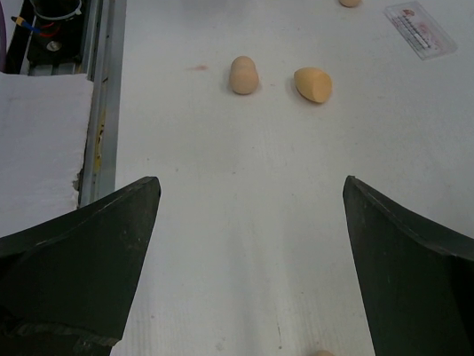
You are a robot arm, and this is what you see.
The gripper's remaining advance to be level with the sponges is 27.1 cm.
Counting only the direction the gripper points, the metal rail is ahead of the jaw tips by 32.3 cm.
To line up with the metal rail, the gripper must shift left.
